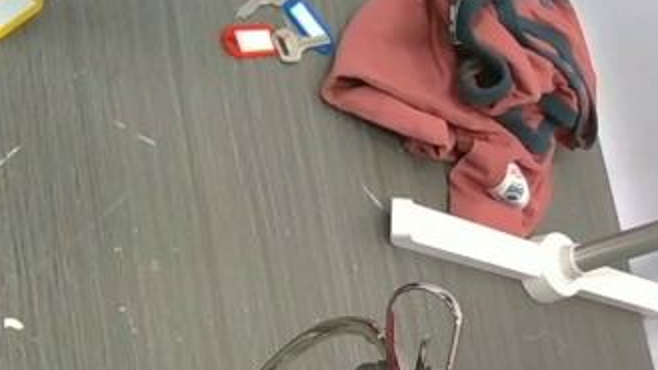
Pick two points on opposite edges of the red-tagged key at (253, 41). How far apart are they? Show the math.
Actual size: about 3.6 cm
Edges: (223, 41), (273, 41)
Size in the image = 273 - 223 = 50 px
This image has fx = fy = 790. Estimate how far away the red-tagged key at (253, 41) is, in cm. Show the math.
Distance = focal length * actual size / size in the image = 790 * 3.6 / 50 = 56.9 cm
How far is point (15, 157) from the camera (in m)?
0.415
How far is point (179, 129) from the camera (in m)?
0.488
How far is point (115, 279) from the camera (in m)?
0.435
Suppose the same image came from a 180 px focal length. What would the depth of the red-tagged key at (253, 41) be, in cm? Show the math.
Distance = focal length * actual size / size in the image = 180 * 3.6 / 50 = 13.0 cm
